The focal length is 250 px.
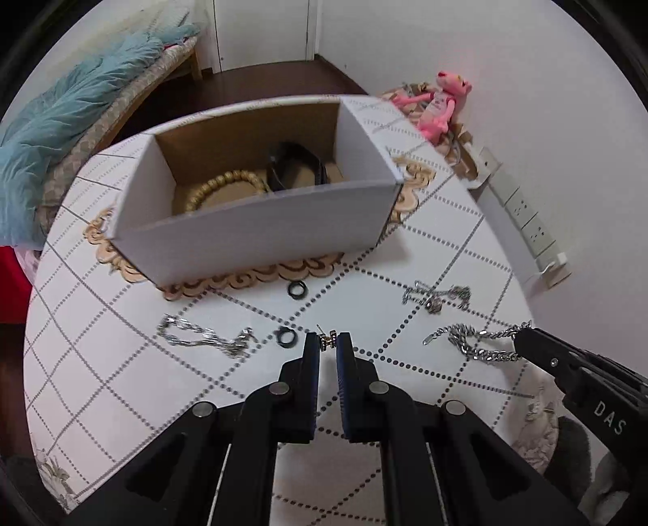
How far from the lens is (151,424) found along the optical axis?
4.66 inches

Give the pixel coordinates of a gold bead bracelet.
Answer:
(219,183)

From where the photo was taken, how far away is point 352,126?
0.568ft

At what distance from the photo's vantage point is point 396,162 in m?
0.25

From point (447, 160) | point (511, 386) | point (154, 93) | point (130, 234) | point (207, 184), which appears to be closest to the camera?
point (130, 234)

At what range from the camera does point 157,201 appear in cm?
16.8

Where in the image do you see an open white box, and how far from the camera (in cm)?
[259, 234], 14.4 cm

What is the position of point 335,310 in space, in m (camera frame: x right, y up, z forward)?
(0.007, -0.024, 0.169)

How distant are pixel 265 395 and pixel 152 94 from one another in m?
2.56

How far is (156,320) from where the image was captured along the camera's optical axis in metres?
0.15

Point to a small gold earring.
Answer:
[328,342]

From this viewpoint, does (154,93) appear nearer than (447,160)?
No

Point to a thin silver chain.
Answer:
[202, 338]

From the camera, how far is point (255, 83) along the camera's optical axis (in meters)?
1.34

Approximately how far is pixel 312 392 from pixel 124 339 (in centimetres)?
16.6

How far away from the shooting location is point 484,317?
0.566 feet

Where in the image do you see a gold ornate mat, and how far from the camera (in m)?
(251,277), 0.176 m

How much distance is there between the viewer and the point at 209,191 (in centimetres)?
20.7

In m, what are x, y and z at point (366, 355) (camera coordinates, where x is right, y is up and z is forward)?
(0.027, -0.053, 0.156)

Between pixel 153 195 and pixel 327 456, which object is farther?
pixel 153 195

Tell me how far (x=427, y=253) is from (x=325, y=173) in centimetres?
11.4

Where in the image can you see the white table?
(121,384)
